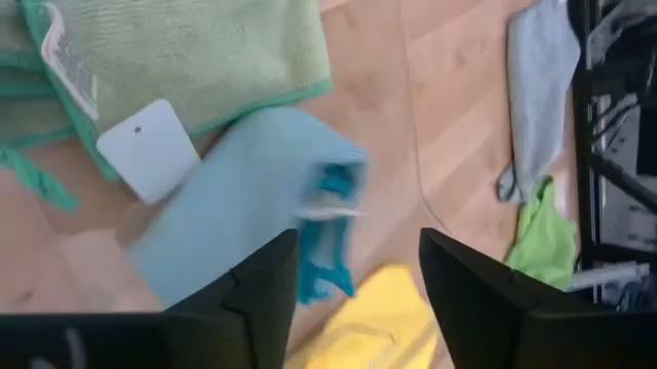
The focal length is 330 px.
Could you work out the distance between the light blue towel at [236, 205] and pixel [411, 117]? Reply in plain English.
Close to 19.9 cm.
what is distance of the light blue towel at [236, 205] to the camera
Reply in plain English.
The depth is 15.6 cm.
Is pixel [469, 230] less than 93 cm from the camera? (Y/N)
Y.
Please tell me the depth of pixel [455, 88] as seen from the camera. Reply in plain English.
Maybe 33.8 cm.
What's the range from the camera to pixel [411, 117]? Reply in plain English.
30.0 cm.
From the camera, how far is pixel [409, 327]? Reply in plain English.
Depth: 30.4 cm.
How far off is pixel [519, 197] from whoever took this picture? Reply in plain English.
Roughly 45.4 cm.
If you measured from the camera, would pixel [141, 303] or pixel [345, 45] be closer? Reply in plain English.
That's pixel [141, 303].
